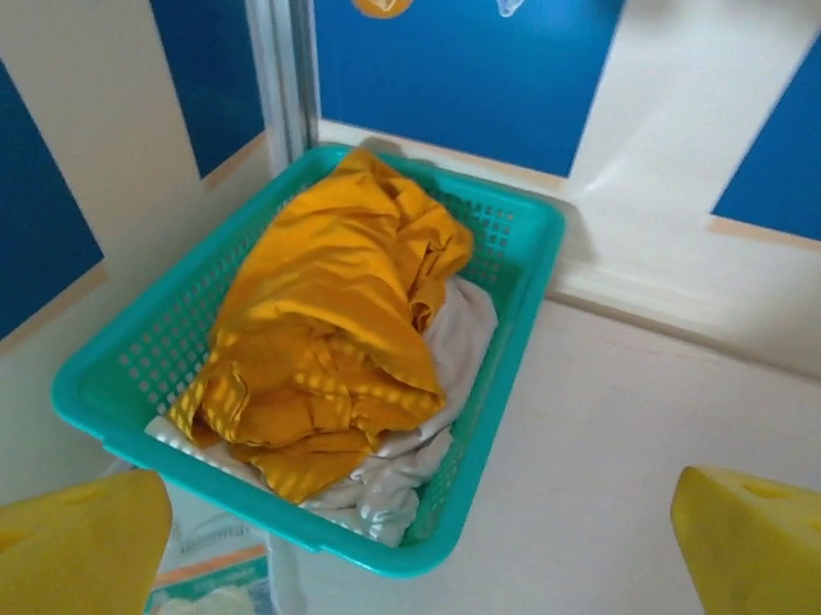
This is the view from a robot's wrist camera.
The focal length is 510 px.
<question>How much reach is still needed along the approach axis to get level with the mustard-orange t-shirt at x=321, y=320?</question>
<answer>Around 10.4 inches</answer>
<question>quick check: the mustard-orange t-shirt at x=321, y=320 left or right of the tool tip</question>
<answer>Left</answer>
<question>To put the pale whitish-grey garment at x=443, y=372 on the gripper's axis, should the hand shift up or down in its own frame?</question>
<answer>Down</answer>
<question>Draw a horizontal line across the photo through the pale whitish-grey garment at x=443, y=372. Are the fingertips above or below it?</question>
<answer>Below</answer>
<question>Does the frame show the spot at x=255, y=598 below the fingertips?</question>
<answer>Yes</answer>
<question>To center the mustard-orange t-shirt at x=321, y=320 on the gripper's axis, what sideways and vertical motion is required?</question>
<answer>Left by 2.8 inches; down by 4.0 inches</answer>
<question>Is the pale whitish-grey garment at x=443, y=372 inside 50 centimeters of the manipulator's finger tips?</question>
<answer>Yes</answer>
